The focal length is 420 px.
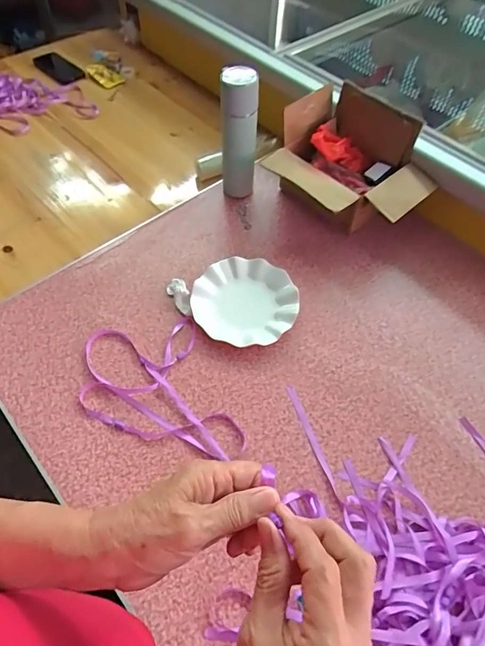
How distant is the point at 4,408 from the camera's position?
2.114 ft

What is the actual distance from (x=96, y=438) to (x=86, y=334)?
18.4 cm

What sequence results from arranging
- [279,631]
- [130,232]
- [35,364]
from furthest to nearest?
[130,232] > [35,364] > [279,631]

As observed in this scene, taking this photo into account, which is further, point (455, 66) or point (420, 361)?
point (455, 66)

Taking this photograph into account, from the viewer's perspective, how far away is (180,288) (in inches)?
29.55

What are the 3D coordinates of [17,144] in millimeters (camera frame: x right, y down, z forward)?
(-561, -447, 1057)

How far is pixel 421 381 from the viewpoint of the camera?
0.681 metres

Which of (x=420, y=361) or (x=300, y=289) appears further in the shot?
(x=300, y=289)

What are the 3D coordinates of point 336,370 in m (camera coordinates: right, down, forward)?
(0.154, 0.077, 0.689)

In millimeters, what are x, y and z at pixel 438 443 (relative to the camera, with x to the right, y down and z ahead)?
(292, 179, 629)

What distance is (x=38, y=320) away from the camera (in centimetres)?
73.1

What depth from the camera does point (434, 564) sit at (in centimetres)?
53.3

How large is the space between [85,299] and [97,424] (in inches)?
9.41

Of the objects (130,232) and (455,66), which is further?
(455,66)

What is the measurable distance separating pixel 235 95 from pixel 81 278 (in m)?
0.423

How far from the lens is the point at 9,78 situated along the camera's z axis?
1159 mm

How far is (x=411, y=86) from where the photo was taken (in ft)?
6.274

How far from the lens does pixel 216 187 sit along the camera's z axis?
91.5 centimetres

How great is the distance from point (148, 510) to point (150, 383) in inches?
16.16

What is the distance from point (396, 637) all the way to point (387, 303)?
49.3 cm

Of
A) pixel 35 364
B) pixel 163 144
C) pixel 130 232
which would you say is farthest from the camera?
pixel 163 144

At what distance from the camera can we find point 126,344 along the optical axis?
0.714 metres

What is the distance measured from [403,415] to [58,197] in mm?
831
